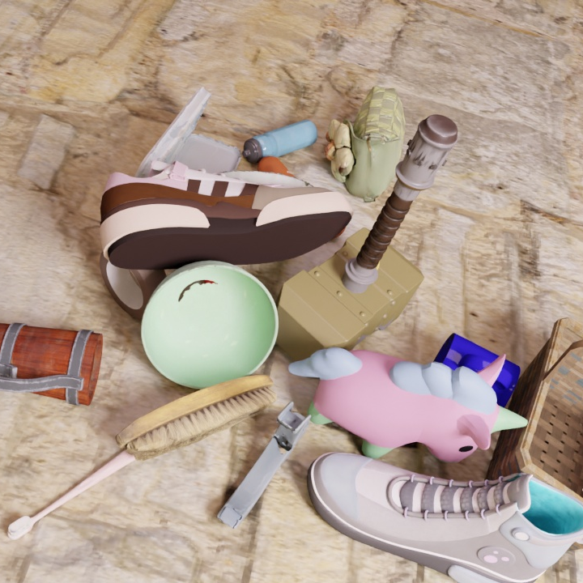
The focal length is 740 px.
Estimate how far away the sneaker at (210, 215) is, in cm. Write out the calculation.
Edges: (100, 222), (351, 207)
Physical span parallel to the image plane ≈ 28.5 cm
Span in pixels = √((351 - 100)² + (222 - 207)²) = 251 px
Distance from the camera = focal length × physical span / span in pixels = 740 × 28.5 / 251 = 84.0 cm
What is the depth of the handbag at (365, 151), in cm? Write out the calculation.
Edges: (372, 87), (372, 201)
Physical span parallel to the image plane ≈ 17.1 cm
Span in pixels = 201 - 87 = 114 px
Distance from the camera = focal length × physical span / span in pixels = 740 × 17.1 / 114 = 111.0 cm
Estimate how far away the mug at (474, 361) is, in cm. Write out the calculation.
Edges: (442, 345), (514, 388)
Physical span parallel to the image plane ≈ 9.9 cm
Span in pixels = √((514 - 442)² + (388 - 345)²) = 84 px
Distance from the camera = focal length × physical span / span in pixels = 740 × 9.9 / 84 = 87.2 cm
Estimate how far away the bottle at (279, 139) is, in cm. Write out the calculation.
Edges: (242, 154), (317, 130)
Physical span parallel to the image plane ≈ 11.8 cm
Span in pixels = √((317 - 242)² + (154 - 130)²) = 79 px
Distance from the camera = focal length × physical span / span in pixels = 740 × 11.8 / 79 = 110.5 cm
